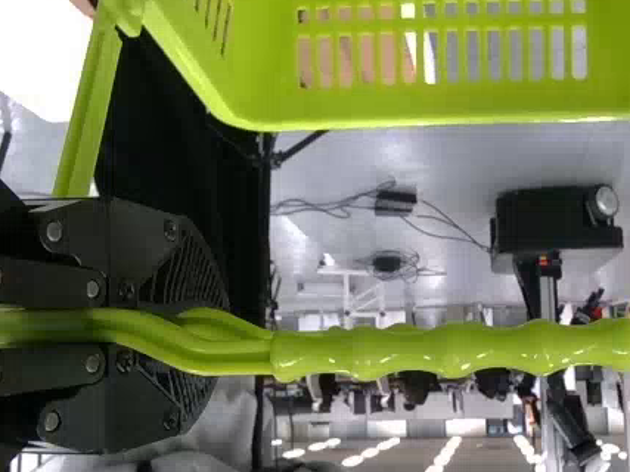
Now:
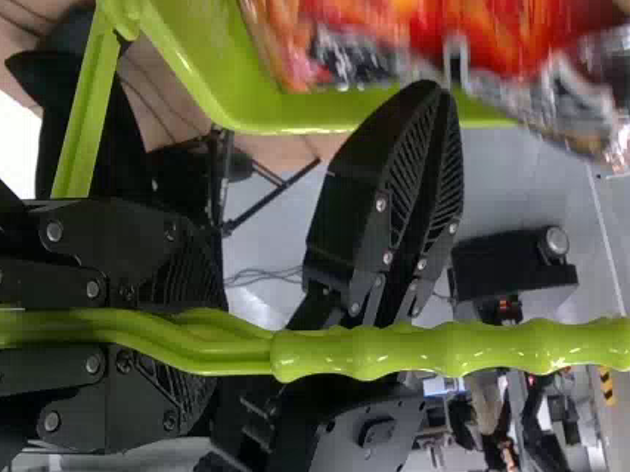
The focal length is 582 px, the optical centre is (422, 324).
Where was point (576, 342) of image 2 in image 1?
moved
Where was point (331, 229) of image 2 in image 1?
moved
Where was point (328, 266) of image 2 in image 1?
moved
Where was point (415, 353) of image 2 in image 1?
moved
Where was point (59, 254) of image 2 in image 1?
on the gripper
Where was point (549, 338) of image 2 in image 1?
moved
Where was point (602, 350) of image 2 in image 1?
moved
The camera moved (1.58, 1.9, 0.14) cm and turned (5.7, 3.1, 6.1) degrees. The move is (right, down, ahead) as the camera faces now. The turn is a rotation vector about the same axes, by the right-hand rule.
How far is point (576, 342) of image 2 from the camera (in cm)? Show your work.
In image 1: it moved, so can't triangulate
Depth ≈ 15.0 cm
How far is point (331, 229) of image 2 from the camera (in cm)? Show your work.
In image 1: it moved, so can't triangulate
Depth ≈ 20.1 cm
